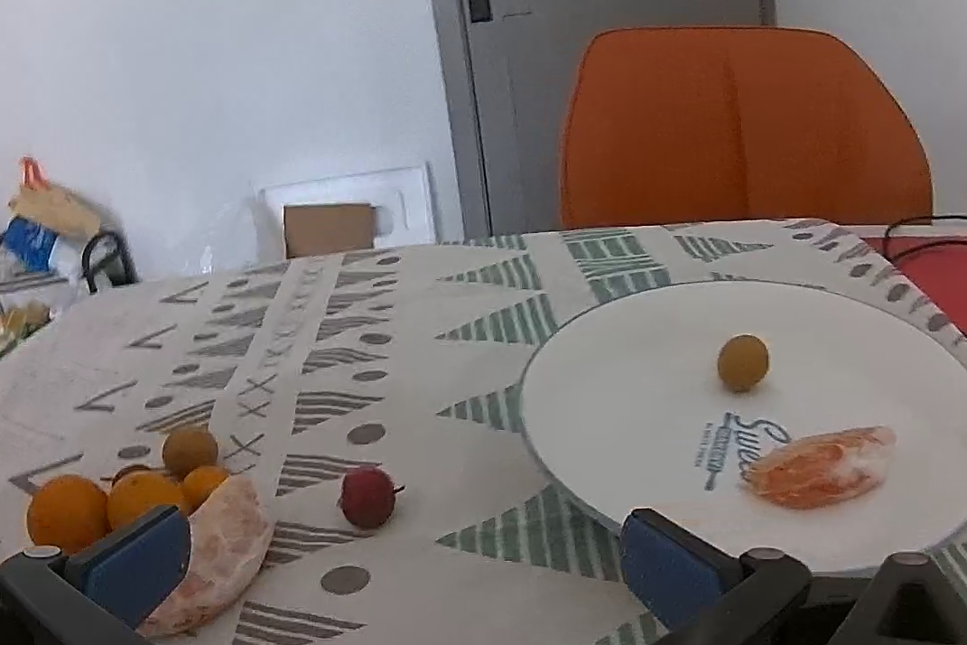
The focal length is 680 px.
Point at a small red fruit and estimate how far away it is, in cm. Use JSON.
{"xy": [369, 493], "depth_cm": 26.5}
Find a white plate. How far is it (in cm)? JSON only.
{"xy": [625, 399], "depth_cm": 29.4}
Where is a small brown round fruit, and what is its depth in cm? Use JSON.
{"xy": [189, 448], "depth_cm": 31.1}
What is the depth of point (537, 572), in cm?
23.2
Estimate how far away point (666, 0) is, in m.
1.42
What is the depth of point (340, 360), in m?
0.39
